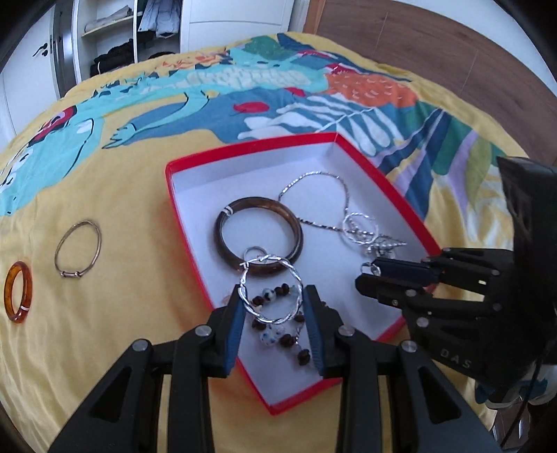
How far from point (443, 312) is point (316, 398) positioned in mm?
101

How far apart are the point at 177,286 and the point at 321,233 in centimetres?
13.4

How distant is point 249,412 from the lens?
0.344 ft

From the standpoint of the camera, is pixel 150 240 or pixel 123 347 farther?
pixel 150 240

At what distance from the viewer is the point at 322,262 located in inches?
7.09

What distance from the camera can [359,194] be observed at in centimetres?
23.1

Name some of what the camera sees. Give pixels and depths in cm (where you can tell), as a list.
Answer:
- red jewelry box (195, 240): 17.0 cm
- twisted silver hoop earring (269, 289)
- amber ring (17, 292)
- thin metal bangle (78, 249)

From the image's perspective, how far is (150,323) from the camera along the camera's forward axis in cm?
12.8

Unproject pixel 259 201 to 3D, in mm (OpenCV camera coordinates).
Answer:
(-15, -31, 196)

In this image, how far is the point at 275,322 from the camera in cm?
14.2

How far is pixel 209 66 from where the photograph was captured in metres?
0.491

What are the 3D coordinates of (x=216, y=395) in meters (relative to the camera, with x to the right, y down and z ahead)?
(-0.039, 0.106, 0.109)

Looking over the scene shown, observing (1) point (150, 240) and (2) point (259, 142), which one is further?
(2) point (259, 142)

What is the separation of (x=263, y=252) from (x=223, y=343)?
0.350 ft

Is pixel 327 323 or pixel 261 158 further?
pixel 261 158

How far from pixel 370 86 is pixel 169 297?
59.1 centimetres

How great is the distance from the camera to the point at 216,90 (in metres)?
0.355

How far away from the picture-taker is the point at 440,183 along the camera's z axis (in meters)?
0.278
